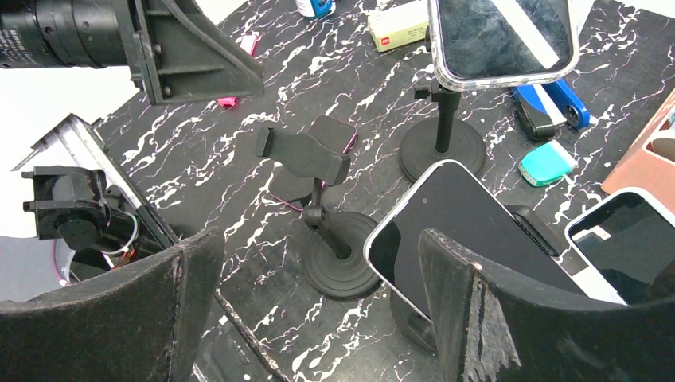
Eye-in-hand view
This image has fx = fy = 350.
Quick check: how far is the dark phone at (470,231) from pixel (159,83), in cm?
approximately 23.2 centimeters
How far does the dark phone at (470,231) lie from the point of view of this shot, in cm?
approximately 17.9 centimeters
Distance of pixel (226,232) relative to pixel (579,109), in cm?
approximately 48.3 centimeters
